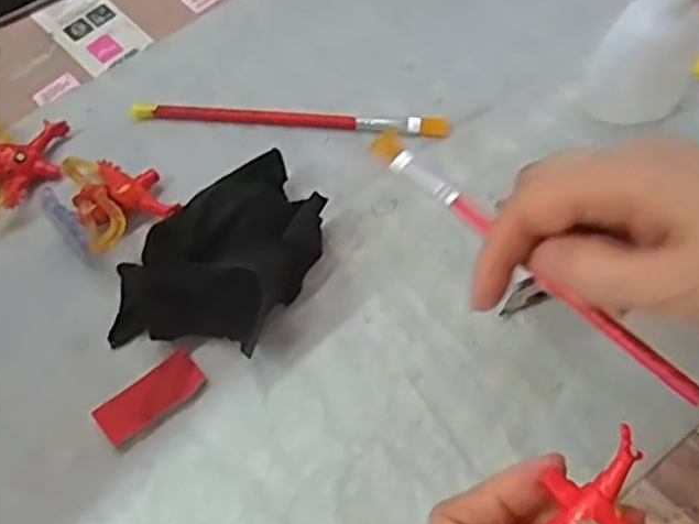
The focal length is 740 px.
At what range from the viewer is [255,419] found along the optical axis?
0.297 meters

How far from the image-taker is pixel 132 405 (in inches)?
11.69

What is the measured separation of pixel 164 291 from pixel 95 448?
67 mm

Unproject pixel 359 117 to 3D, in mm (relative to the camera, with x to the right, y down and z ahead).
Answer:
(5, -71, 361)

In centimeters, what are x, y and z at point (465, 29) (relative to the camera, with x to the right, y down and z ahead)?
(6.1, -12.4, 38.8)

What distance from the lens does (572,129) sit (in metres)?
0.350

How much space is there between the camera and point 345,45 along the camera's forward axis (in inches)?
15.18

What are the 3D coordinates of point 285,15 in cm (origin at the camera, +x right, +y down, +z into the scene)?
(-3.4, -13.3, 39.4)

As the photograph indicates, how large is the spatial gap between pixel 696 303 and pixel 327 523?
0.152 meters

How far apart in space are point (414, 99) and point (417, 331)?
124mm

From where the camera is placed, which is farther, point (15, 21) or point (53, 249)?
point (15, 21)

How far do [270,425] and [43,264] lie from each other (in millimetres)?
130

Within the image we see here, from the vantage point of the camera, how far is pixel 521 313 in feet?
1.021

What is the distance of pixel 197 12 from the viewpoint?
0.401m

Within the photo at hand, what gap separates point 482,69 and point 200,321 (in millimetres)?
192

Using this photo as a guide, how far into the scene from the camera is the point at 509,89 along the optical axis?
0.367 meters

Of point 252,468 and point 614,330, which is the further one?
point 252,468

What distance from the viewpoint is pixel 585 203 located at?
0.234 m

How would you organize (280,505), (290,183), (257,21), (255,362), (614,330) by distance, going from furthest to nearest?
(257,21) → (290,183) → (255,362) → (280,505) → (614,330)

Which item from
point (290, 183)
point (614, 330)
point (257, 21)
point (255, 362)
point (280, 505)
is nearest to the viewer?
point (614, 330)

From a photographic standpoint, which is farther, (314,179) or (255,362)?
(314,179)

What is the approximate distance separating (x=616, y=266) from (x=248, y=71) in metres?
0.228

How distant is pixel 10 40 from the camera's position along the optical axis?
397mm
